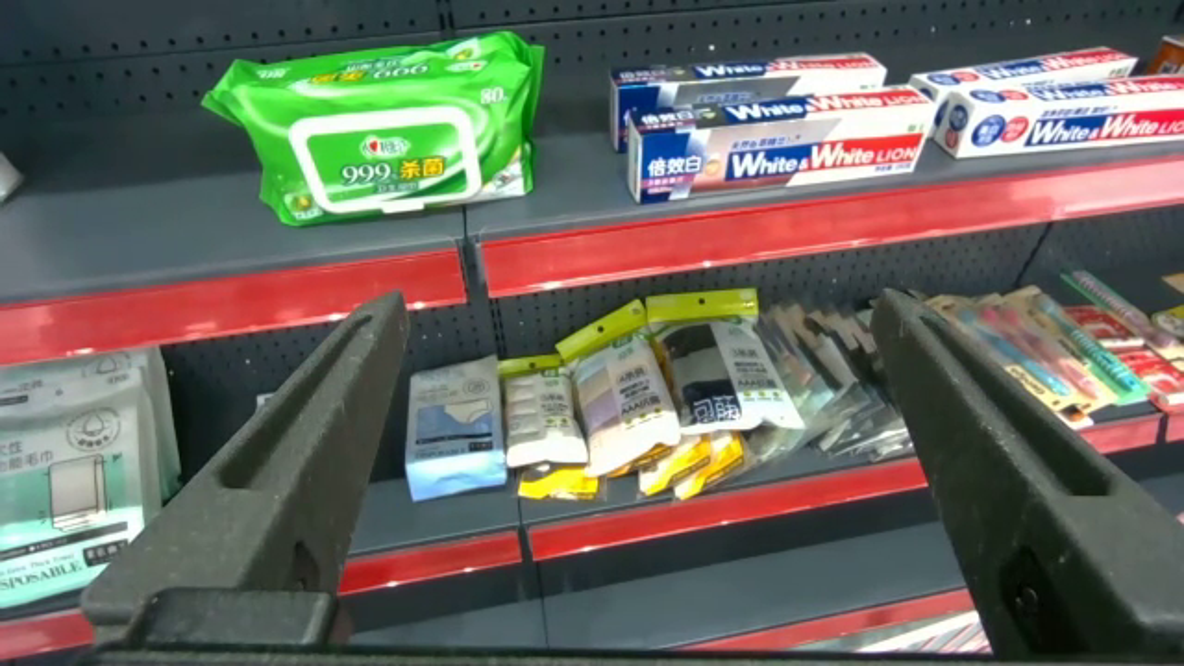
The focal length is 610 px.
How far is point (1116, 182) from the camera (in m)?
0.477
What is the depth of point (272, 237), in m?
0.430
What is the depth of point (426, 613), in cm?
95.0
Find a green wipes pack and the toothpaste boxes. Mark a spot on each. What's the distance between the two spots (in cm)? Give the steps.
Green wipes pack: pixel (380, 126), depth ≈ 38.3 cm
Toothpaste boxes: pixel (796, 158), depth ≈ 43.3 cm
Difference across the image ≈ 27.9 cm
Depth difference = 43.3 − 38.3 = 5.0 cm
Straight-line distance = √(difference across the image² + depth difference²) = √(27.9² + 5.0²) = 28.3 cm
